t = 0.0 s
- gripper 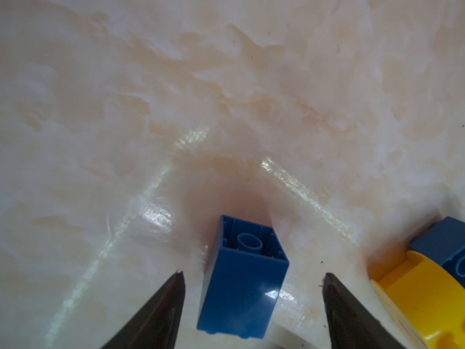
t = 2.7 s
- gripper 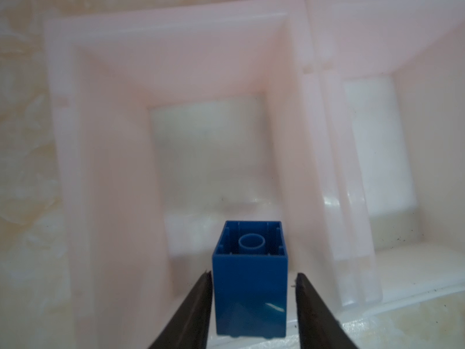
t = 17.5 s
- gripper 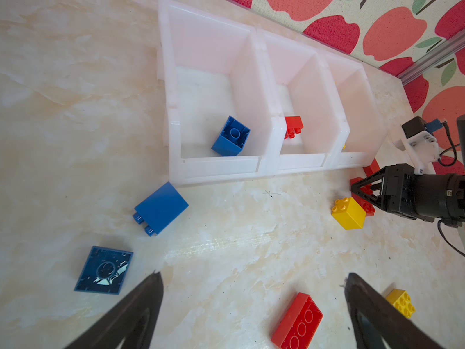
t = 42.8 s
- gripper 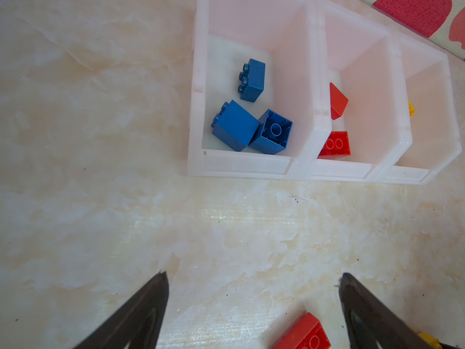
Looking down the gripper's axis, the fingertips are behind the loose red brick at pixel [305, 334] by five centimetres.
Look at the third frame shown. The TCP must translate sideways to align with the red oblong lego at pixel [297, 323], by five centimetres right.
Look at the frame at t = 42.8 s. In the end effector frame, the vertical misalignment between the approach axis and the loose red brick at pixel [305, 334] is sixteen centimetres down.
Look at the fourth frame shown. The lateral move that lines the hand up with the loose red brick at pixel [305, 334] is six centimetres right.
